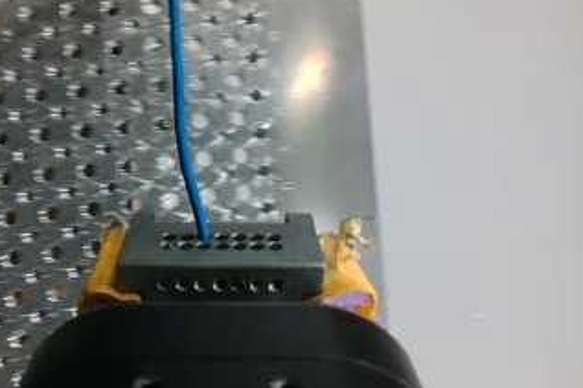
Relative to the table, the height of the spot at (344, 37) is 0 millimeters.
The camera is 288 millimeters above the table.
